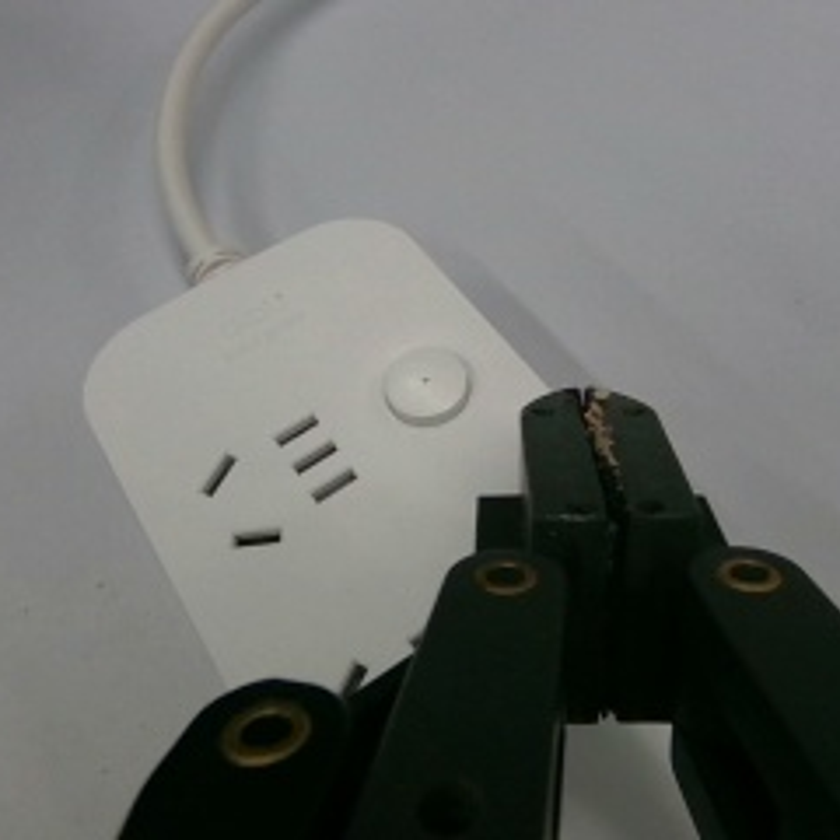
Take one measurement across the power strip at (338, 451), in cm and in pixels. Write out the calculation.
Physical size ~ 6.6 cm
Opposite edges: (155, 549), (516, 356)
Size in pixels = sqrt((516 - 155)**2 + (549 - 356)**2) = 409 px
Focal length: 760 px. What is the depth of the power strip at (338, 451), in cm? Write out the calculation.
Depth = focal length * physical size / size in pixels = 760 * 6.6 / 409 = 12.3 cm
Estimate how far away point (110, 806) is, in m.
0.125
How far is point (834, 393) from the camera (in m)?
0.163
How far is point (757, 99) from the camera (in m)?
0.213
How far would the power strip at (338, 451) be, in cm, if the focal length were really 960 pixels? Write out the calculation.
Depth = focal length * physical size / size in pixels = 960 * 6.6 / 409 = 15.5 cm
